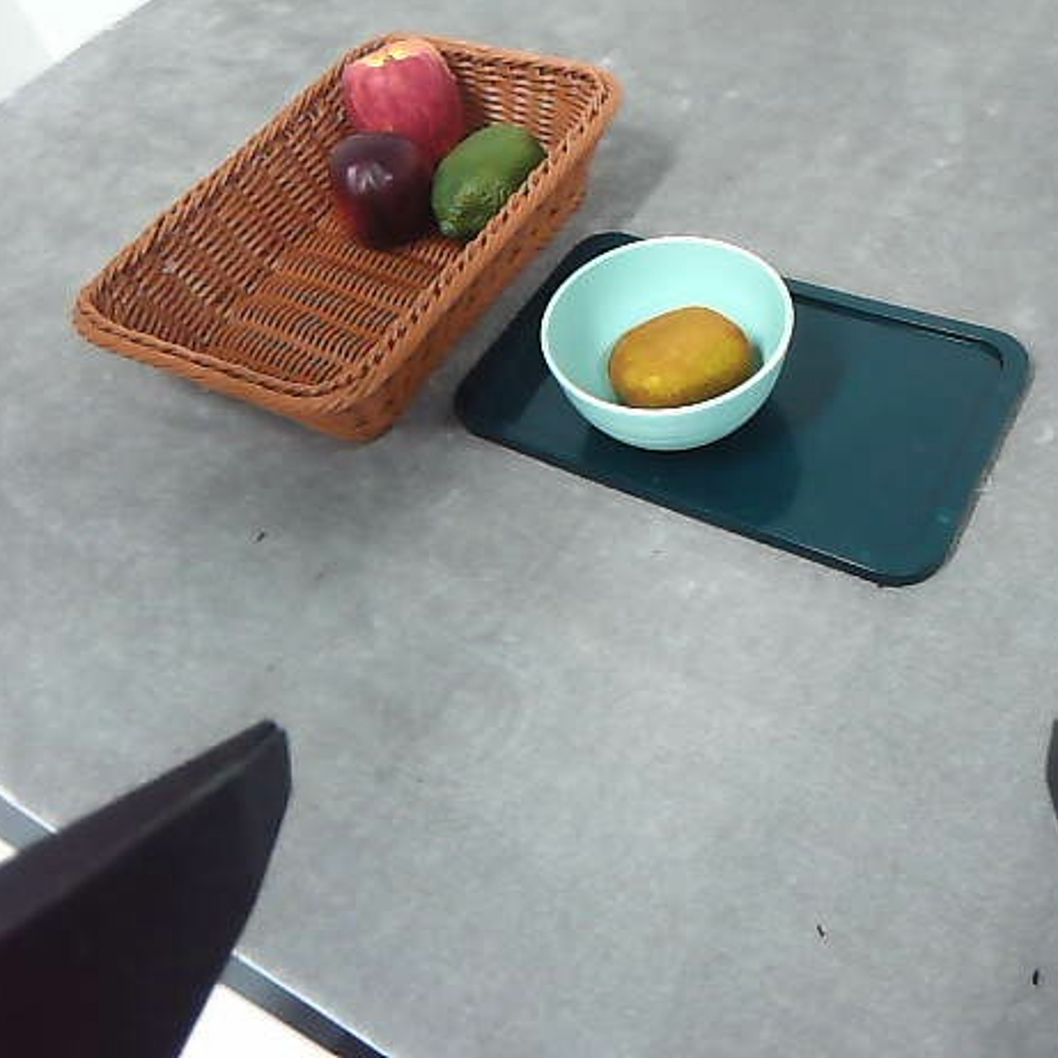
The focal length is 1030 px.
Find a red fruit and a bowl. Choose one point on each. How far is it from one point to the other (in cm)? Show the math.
Red fruit: at (402, 88), depth ≈ 60.3 cm
Bowl: at (641, 278), depth ≈ 52.7 cm
Difference across the image ≈ 18.9 cm
Depth difference = 60.3 − 52.7 = 7.6 cm
Total distance = √(difference across the image² + depth difference²) = √(18.9² + 7.6²) = 20.4 cm
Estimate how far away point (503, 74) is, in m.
0.636
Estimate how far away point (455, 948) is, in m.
0.382
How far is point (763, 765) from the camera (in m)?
0.412
